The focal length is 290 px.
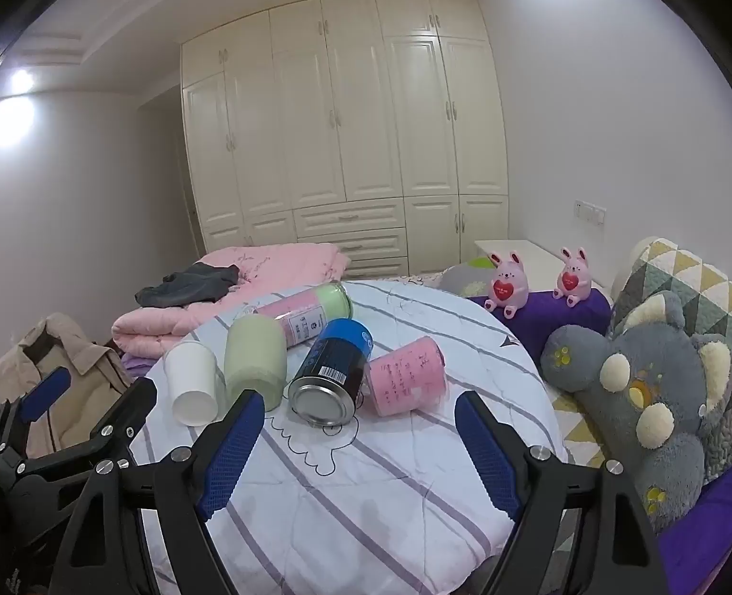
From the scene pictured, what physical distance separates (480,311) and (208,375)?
0.388 m

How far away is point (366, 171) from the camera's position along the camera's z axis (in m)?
1.888

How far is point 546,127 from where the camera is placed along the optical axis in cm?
118.5

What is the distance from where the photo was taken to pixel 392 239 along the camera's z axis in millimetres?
2080

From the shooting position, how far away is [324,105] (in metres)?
1.693

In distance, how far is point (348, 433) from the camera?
24.8 cm

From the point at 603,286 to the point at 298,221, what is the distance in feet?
6.319

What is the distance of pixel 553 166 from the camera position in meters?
1.238

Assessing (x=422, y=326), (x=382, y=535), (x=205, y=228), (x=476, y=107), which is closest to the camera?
(x=382, y=535)

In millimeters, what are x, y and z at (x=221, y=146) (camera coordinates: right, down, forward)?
(-1069, -1152, 1804)

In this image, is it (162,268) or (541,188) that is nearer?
(541,188)

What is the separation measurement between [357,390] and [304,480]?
0.312 feet

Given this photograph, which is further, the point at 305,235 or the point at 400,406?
the point at 305,235

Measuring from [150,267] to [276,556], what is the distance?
3389mm

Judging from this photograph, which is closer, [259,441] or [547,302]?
[259,441]

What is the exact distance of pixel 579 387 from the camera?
1.867ft

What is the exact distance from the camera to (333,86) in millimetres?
1631

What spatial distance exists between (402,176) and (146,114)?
121.22 inches

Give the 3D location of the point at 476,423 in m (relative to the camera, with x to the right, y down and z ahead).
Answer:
(0.039, 0.043, 0.090)

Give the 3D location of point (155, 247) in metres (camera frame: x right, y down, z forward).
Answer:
(-2.355, -0.605, 2.667)

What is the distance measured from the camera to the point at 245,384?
0.858 feet

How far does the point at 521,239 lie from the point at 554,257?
440mm

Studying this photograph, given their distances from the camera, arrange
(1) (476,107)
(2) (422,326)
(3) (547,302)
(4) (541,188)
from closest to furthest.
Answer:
1. (2) (422,326)
2. (3) (547,302)
3. (4) (541,188)
4. (1) (476,107)
